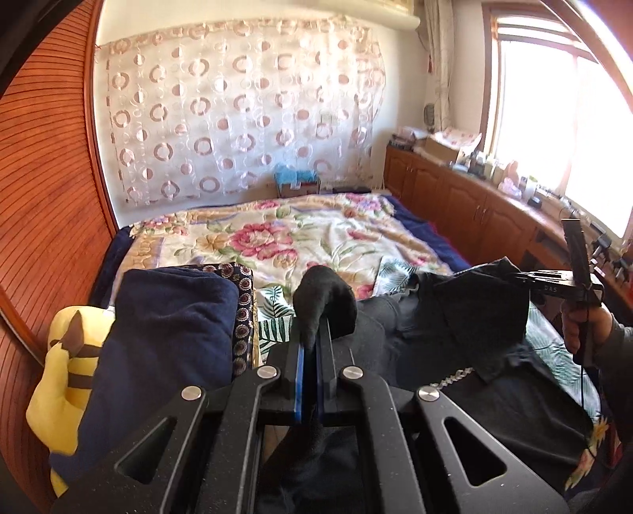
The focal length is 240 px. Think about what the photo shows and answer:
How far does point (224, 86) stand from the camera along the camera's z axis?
1.245 metres

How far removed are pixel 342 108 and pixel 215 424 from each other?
1978 mm

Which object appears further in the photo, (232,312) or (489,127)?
(489,127)

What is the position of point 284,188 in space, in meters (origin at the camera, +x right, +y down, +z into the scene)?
(-0.185, -0.560, 1.686)

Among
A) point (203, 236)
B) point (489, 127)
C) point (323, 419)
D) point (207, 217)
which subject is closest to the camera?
point (323, 419)

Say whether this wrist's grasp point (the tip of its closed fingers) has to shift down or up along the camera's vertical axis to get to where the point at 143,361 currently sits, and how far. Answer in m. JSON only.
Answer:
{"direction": "down", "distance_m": 0.050}

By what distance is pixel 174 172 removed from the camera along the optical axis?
4.865ft

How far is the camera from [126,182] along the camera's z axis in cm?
136.5

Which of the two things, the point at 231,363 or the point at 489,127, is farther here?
the point at 489,127

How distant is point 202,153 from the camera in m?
1.483

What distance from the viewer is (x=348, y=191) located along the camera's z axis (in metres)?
1.852

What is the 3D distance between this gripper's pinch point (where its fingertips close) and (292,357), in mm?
45

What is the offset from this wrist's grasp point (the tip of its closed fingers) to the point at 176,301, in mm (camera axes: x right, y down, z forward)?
(-129, 0, 77)

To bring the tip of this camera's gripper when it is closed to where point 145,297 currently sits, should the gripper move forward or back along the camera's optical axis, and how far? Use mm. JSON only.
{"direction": "forward", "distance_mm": 75}

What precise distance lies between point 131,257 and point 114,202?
3.941 ft

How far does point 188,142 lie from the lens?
1393mm

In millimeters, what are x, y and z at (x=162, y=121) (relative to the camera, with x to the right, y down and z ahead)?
(-1015, -994, 1225)

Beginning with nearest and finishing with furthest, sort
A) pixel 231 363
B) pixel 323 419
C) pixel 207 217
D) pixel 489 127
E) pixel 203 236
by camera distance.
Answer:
pixel 323 419 < pixel 231 363 < pixel 203 236 < pixel 207 217 < pixel 489 127

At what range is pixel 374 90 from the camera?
1.534m

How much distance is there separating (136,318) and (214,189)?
5.543 ft

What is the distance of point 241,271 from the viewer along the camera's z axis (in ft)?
0.867

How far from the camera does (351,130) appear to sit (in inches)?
66.74

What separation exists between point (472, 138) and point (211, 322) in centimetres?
200.0

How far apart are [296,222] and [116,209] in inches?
60.55

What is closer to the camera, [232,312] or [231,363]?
[231,363]

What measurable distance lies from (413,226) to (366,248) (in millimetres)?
355

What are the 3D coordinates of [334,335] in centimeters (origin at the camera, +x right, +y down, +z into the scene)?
(1.5, 4.3, 14.9)
